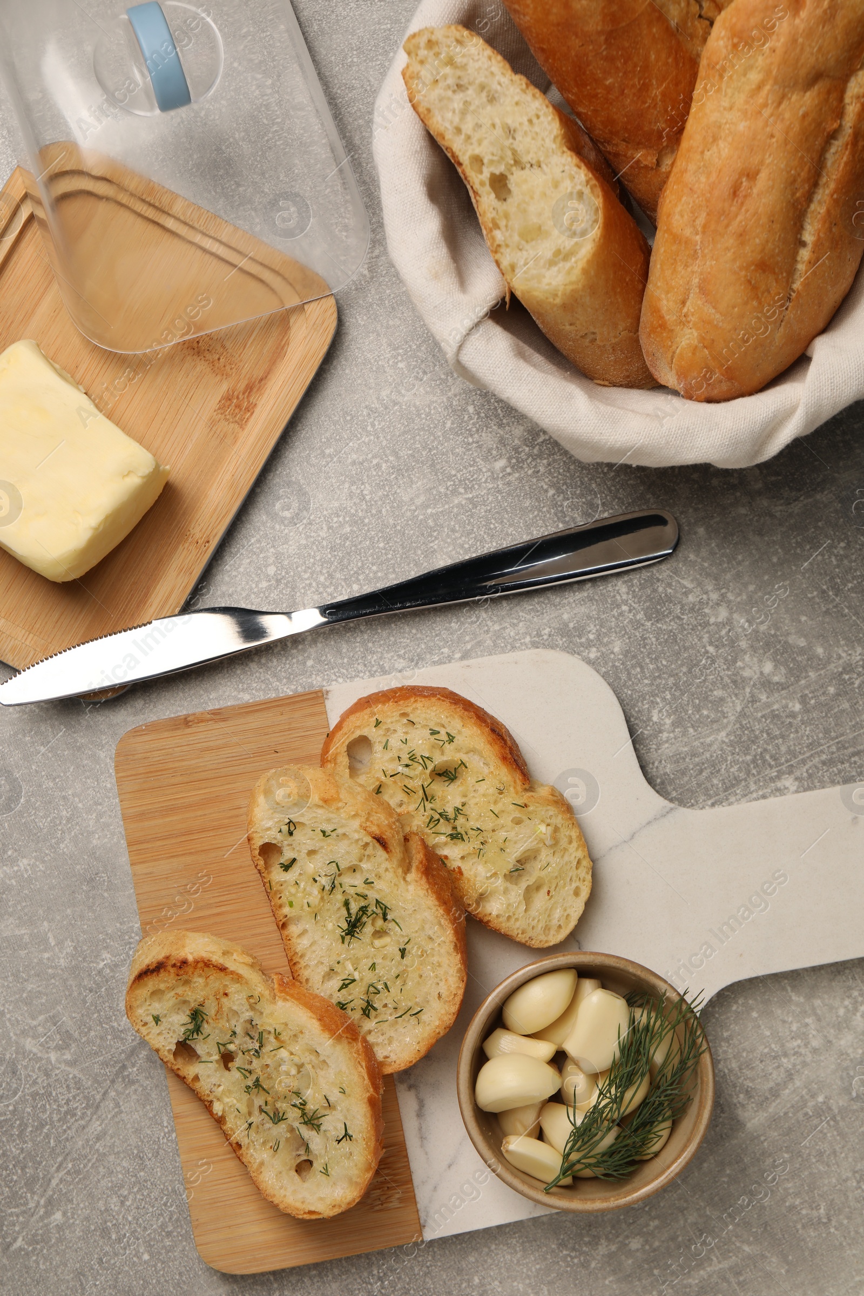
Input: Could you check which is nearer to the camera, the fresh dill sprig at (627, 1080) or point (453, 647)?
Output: The fresh dill sprig at (627, 1080) is closest.
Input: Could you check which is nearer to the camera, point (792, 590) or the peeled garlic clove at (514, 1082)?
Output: The peeled garlic clove at (514, 1082) is closest.
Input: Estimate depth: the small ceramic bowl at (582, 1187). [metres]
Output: That's 0.381 metres.
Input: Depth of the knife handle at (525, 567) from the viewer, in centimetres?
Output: 42.4 centimetres, roughly.
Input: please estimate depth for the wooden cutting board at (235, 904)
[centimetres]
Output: Estimated at 41.9 centimetres.
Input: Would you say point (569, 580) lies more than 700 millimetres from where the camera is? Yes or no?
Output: No.
